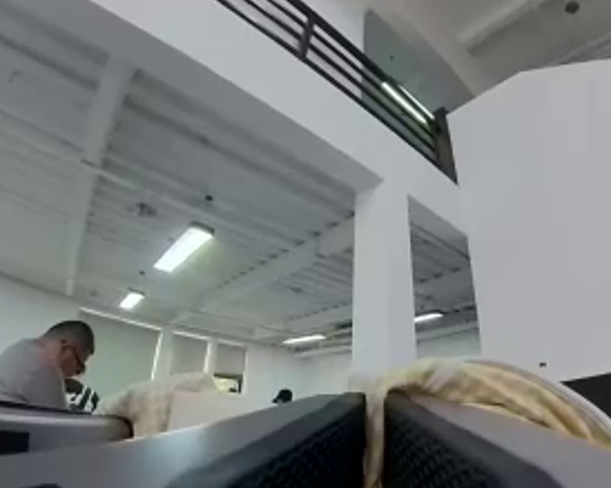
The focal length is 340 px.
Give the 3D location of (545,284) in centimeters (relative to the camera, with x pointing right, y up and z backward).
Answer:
(146.3, -26.7, -173.7)

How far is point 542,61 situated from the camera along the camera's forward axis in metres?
4.223

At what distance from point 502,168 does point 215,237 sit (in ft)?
8.655

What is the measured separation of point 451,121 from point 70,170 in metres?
3.302

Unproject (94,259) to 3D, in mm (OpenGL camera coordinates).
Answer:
(-2620, -205, -4002)

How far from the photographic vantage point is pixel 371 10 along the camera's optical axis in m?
3.425

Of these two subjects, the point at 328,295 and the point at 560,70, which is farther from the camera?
the point at 328,295

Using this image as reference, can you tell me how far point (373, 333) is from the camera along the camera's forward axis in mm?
1542

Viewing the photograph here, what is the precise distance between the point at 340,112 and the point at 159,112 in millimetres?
1074

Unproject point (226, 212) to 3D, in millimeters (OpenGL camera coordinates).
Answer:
(-663, 256, -2832)

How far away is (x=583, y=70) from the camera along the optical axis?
184.0cm

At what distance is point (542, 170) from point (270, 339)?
4.881 m

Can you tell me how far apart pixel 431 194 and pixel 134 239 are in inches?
116.01

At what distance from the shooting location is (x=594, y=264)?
151.1 cm

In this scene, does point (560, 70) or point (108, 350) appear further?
point (108, 350)

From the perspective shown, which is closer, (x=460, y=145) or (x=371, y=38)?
(x=460, y=145)

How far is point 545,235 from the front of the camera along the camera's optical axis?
1829 mm

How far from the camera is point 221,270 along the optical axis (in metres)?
4.042

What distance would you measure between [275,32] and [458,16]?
12.770ft

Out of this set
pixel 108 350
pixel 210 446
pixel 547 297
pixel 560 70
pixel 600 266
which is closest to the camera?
pixel 210 446

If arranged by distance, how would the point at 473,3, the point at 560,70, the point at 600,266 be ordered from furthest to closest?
1. the point at 473,3
2. the point at 560,70
3. the point at 600,266

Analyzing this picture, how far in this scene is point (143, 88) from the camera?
1749mm

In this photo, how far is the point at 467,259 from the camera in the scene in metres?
3.249
